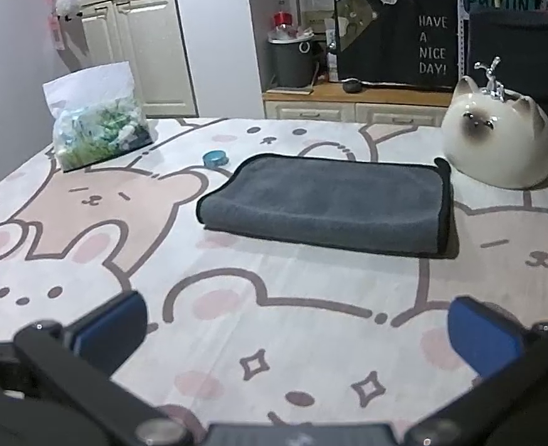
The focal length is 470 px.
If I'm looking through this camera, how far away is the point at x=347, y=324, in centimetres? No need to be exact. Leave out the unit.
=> 43
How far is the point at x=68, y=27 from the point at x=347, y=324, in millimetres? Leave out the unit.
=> 1244
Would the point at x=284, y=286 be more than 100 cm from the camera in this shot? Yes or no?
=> no
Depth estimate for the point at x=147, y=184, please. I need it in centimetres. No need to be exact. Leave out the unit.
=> 70
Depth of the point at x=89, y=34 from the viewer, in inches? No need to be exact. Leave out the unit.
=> 104
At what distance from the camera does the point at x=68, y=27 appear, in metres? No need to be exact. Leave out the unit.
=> 1.21
